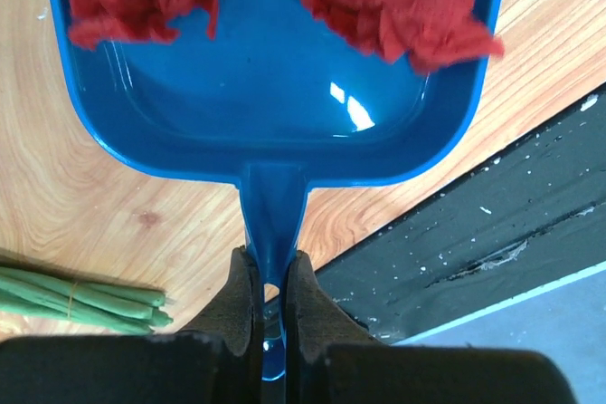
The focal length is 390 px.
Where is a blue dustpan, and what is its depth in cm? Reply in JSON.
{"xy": [259, 110], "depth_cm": 13.0}
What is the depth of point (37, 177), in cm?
22.9
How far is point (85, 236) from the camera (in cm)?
27.0
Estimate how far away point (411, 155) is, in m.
0.12
